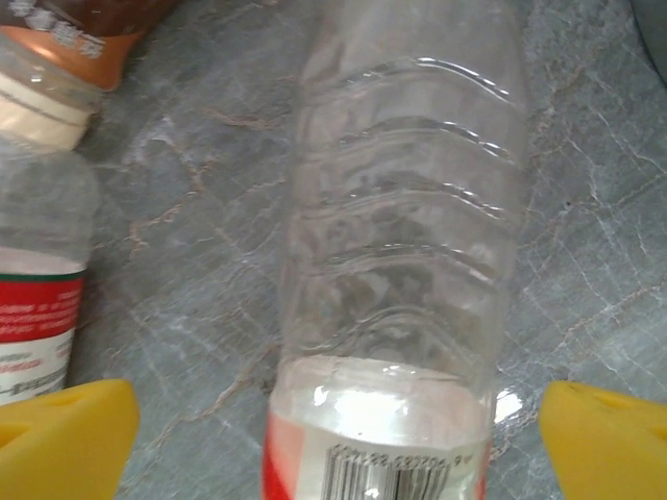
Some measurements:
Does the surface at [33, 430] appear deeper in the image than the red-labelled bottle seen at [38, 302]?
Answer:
no
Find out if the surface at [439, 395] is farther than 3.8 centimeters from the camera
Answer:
yes
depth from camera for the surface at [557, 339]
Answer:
~15.1 centimeters
